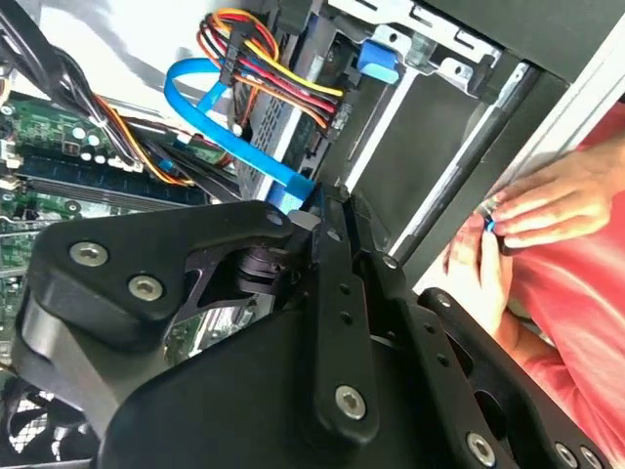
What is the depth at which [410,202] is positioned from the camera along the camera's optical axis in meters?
0.237

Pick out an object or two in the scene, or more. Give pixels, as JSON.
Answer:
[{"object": "blue flat cable", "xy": [234, 143]}]

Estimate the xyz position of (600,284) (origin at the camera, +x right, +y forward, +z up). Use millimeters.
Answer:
(428, 566, -77)

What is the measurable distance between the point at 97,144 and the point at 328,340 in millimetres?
277

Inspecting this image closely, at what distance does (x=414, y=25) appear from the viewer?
14.1 cm

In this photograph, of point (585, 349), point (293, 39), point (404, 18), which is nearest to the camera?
point (404, 18)

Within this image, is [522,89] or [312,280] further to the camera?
[522,89]

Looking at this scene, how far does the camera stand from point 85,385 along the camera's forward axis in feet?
0.211

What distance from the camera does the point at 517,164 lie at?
17.31 inches

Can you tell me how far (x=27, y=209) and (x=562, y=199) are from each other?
0.503 metres

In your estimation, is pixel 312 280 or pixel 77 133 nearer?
pixel 312 280

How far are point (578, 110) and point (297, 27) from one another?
411 mm

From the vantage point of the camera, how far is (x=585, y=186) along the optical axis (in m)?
0.408

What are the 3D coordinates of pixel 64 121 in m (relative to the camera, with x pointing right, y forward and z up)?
(-0.175, 0.273, 0.079)

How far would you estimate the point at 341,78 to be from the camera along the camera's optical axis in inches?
6.42

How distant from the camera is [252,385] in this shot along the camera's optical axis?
0.066 meters

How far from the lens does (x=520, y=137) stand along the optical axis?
179 millimetres

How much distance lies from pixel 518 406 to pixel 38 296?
10.1 centimetres
